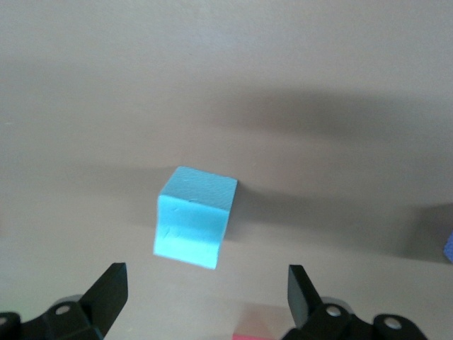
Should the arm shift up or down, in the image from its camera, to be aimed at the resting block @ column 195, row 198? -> up
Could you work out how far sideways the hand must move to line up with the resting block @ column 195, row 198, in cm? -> 1.6 left
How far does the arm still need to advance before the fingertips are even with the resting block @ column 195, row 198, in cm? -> 6.8
